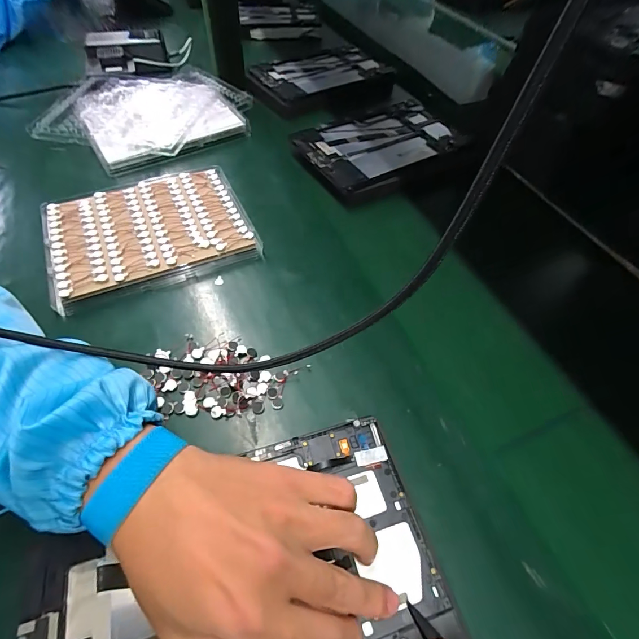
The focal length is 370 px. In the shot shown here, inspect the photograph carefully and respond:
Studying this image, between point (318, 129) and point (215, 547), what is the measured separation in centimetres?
56.1

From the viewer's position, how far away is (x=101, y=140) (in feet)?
1.643

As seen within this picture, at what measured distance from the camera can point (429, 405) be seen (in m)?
0.328

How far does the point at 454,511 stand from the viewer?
279 mm

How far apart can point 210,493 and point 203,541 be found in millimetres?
21

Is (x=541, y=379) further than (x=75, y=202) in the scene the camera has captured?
No

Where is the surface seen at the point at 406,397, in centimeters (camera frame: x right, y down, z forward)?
(7.8, 6.9, 33.0)

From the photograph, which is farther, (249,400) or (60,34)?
(60,34)

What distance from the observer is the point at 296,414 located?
0.315 m

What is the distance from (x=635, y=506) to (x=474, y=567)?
0.479ft

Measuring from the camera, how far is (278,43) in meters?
0.839

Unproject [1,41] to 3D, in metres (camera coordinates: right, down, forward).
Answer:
(-0.649, -0.569, 0.758)

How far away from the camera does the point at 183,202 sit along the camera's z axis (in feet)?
1.462

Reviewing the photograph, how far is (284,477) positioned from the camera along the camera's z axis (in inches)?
7.81

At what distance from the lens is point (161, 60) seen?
68.2cm

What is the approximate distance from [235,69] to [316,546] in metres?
1.036

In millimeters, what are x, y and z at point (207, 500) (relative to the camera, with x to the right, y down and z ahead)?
(-54, 87, 178)

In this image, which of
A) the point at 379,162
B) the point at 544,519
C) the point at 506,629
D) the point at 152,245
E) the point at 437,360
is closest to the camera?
the point at 506,629

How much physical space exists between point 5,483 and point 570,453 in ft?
1.267

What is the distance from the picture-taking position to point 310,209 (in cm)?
48.3

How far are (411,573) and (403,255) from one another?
0.326m

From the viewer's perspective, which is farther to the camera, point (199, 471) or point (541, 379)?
point (541, 379)

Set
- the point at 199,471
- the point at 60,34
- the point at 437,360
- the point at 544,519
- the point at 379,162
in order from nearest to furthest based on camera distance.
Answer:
1. the point at 199,471
2. the point at 544,519
3. the point at 437,360
4. the point at 379,162
5. the point at 60,34
